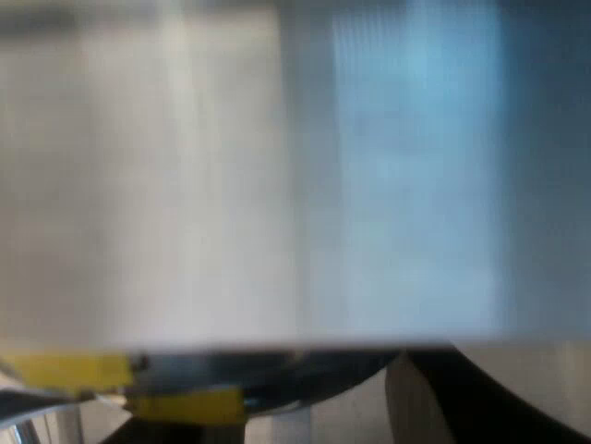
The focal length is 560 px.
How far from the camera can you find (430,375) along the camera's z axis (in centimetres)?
8.4

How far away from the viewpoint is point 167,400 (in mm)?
85

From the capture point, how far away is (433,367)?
85mm
